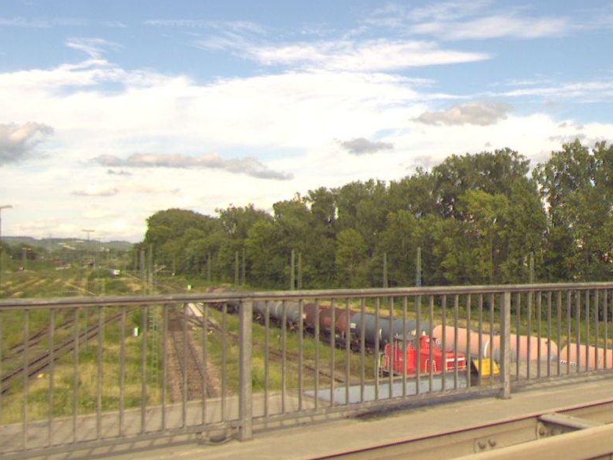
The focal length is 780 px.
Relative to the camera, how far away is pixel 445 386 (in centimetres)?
5359

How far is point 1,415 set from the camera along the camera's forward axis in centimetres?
5294

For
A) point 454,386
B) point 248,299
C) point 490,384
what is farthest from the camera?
point 490,384

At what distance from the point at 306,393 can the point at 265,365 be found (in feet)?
48.1

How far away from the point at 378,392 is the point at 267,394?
27.2 ft

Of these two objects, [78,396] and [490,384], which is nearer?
[78,396]

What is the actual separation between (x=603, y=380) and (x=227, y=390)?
93.9 feet

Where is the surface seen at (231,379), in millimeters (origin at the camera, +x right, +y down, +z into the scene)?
(-6014, 11928, 66486)

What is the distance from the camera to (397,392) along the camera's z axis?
5763 cm

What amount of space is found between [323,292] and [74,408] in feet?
158

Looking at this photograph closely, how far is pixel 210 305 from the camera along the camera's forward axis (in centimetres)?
536

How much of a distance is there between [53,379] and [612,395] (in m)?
40.1

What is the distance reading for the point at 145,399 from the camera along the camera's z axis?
53.3m

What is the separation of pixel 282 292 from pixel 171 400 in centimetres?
5315

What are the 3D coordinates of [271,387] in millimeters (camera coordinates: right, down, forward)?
(-2498, 11905, 62158)

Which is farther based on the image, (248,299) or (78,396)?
(78,396)

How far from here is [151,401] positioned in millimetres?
52565

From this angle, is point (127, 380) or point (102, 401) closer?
point (102, 401)

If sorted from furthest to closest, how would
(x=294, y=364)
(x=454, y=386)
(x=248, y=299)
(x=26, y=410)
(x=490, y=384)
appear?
(x=294, y=364), (x=490, y=384), (x=454, y=386), (x=26, y=410), (x=248, y=299)

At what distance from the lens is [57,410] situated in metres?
50.6

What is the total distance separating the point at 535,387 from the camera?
50257 mm

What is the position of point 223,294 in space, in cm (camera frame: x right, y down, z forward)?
(-53, 41, 529)

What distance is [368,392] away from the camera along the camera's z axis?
2302 inches
